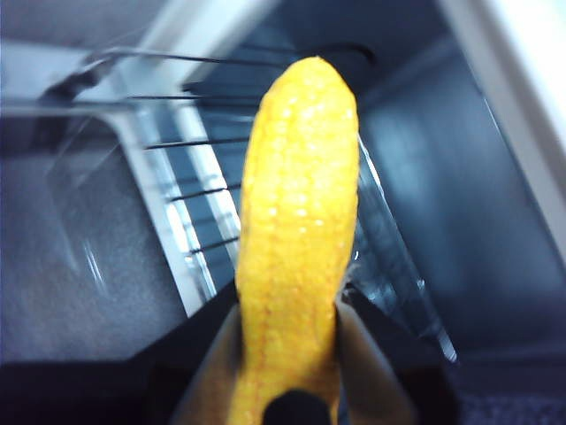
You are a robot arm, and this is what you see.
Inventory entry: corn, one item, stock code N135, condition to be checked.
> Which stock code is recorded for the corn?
N135
> Estimate the camera's range to the corn at (x=295, y=221). Answer in cm. A rough figure will do.
approx. 10 cm
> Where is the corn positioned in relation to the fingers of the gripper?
Between the fingers
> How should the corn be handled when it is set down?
Lower it gently onto a stable surface before releasing it.
> How far back from the lens is the surface at (x=285, y=258), in cm? A rough figure will do.
approx. 10 cm
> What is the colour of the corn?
Yellow
